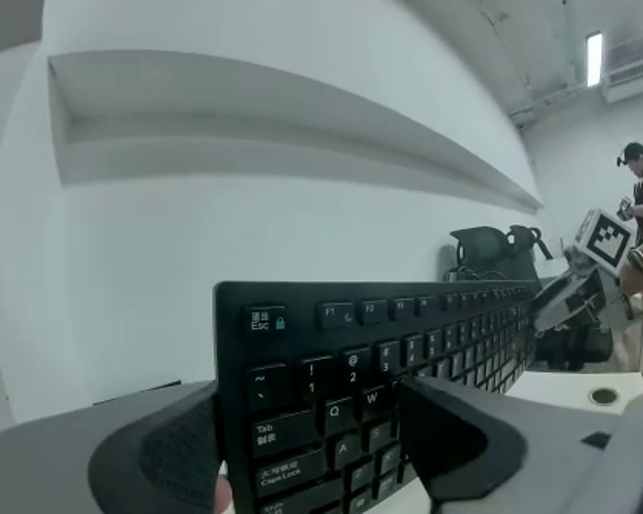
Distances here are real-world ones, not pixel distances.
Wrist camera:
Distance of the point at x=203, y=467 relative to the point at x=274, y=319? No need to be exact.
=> They're about 7 cm apart.
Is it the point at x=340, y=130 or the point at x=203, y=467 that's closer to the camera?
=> The point at x=203, y=467 is nearer the lens.
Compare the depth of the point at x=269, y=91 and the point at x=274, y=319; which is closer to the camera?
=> The closer one is the point at x=274, y=319.
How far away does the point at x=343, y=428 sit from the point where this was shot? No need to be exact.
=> That's 9 cm.
